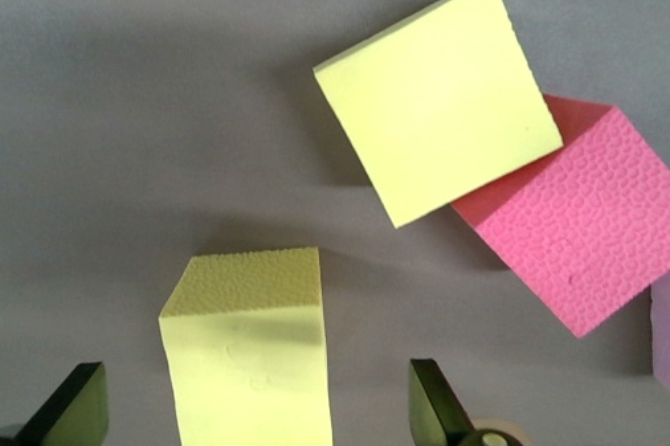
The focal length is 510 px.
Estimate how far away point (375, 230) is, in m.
0.240
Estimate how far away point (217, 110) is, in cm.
22.9
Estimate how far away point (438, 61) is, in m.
0.165
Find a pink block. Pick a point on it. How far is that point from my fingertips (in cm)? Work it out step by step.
Where the fingertips would meet: pixel (258, 370), depth ≈ 16.4 cm
Pink block: pixel (593, 220), depth ≈ 17.4 cm
Ahead = object depth − fingertip depth = 17.4 − 16.4 = 1.0 cm
Right of the fingertips ≈ 11.4 cm
Down from the fingertips ≈ -4.7 cm
Total distance = √(ahead² + right² + down²) = √(1.0² + 11.4² + (-4.7)²) = 12.4 cm
